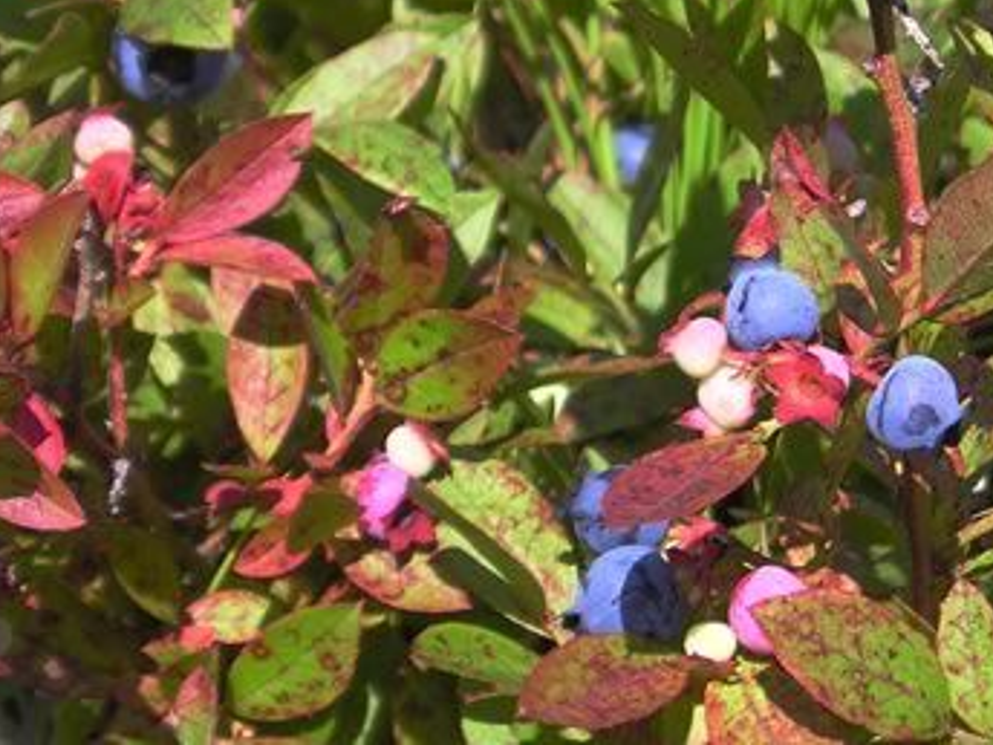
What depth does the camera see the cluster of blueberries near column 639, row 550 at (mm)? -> 293 millimetres
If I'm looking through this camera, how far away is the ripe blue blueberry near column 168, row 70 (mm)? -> 346 millimetres
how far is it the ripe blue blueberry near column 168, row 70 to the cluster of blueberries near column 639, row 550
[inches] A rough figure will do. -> 3 inches
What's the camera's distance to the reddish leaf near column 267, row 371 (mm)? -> 320 millimetres
